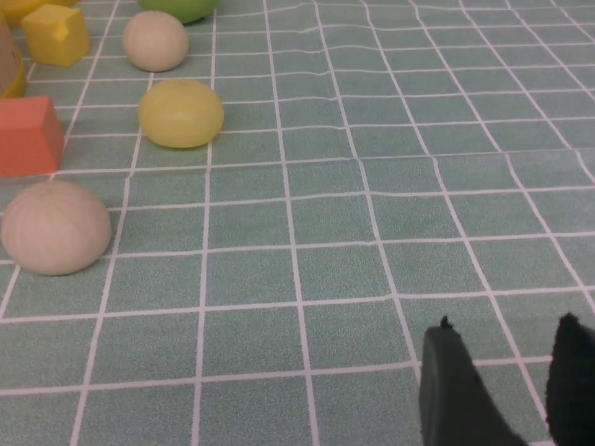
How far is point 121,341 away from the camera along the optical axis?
0.258 metres

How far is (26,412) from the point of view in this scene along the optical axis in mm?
233

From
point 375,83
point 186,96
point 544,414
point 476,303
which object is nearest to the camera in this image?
point 544,414

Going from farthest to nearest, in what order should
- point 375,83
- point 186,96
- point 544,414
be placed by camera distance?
point 375,83, point 186,96, point 544,414

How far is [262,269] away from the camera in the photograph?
11.41 inches

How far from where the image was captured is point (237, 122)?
1.312 feet

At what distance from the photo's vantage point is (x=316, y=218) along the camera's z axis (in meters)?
0.319

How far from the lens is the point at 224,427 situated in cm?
22.6

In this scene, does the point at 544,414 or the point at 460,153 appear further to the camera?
the point at 460,153

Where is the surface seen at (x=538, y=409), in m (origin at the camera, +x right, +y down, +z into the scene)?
(0.097, 0.076, 0.229)

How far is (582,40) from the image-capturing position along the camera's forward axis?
1.625ft

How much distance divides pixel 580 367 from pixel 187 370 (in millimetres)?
176

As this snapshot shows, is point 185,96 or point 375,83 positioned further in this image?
point 375,83

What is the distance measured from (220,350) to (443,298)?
110mm

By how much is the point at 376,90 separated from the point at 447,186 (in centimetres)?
12.5

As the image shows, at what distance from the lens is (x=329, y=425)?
0.226 m

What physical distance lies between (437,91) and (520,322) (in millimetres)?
220

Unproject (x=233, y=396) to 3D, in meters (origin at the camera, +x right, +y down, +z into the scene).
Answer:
(-0.027, 0.073, 0.236)

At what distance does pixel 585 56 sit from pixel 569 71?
0.036 metres

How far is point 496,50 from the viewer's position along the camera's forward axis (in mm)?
482

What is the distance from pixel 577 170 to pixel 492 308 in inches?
5.39

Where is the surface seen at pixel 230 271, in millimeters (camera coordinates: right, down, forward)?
(-35, 25, 289)

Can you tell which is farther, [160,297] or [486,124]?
[486,124]
